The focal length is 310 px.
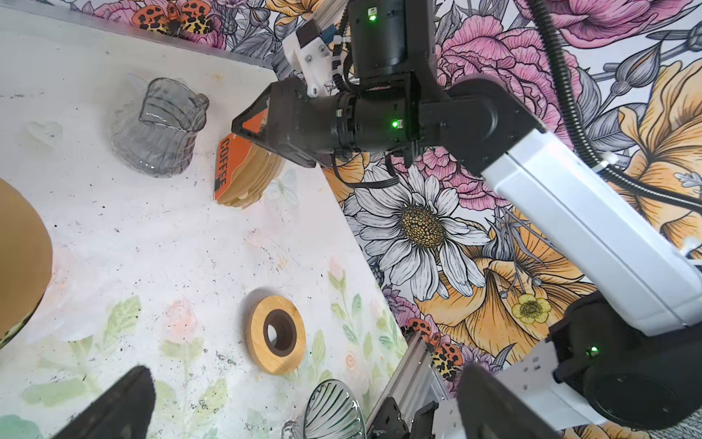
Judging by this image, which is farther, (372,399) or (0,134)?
(372,399)

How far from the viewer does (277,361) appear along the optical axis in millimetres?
425

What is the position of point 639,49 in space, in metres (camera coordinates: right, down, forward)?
(0.437, -0.246, 0.541)

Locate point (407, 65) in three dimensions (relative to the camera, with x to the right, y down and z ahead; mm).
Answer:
(46, -125, 275)

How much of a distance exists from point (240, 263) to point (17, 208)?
0.338 metres

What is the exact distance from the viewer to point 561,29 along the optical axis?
0.573 metres

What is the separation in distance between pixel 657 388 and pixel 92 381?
0.489m

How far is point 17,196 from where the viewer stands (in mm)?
136

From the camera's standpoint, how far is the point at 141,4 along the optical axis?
1.535 ft

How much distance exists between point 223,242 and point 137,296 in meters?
0.142

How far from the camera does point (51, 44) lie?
355 mm

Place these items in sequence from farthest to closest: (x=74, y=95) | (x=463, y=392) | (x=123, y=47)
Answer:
(x=123, y=47), (x=74, y=95), (x=463, y=392)

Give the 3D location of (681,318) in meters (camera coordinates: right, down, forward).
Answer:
(0.250, 0.070, 0.285)

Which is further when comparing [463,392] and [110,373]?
[110,373]

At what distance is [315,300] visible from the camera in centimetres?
56.4

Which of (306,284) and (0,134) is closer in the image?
(0,134)

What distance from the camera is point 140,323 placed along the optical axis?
0.328 metres

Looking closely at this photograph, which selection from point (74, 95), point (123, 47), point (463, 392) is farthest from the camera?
point (123, 47)

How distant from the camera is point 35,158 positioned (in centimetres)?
30.0

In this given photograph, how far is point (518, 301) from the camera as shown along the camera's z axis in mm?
701

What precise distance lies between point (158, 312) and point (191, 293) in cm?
4.7

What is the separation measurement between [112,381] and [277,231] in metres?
0.314

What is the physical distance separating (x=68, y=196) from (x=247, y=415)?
1.057 ft
